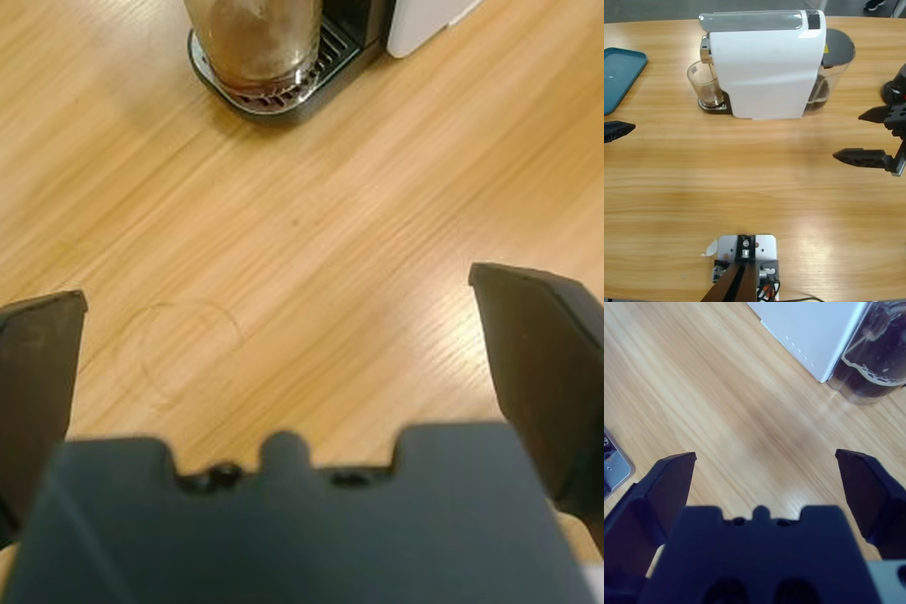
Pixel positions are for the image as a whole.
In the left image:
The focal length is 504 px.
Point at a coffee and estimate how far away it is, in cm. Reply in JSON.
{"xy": [257, 35], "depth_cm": 22.7}
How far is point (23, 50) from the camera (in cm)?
31.4
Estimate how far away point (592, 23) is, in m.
0.30
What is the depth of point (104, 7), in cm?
31.6
